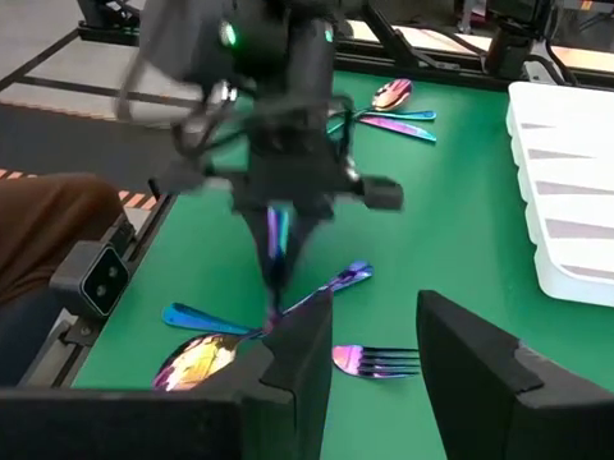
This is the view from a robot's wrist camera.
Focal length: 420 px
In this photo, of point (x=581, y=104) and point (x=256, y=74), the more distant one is point (x=581, y=104).
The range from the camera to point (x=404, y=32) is 68 cm.
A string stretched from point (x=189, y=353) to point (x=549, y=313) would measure 29 cm.
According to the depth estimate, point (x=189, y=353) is 31 cm from the camera.
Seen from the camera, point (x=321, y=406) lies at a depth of 8 cm.
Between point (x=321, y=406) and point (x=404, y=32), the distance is 71 cm.
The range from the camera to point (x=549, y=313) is 34 cm.
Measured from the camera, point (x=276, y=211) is 30 cm away.
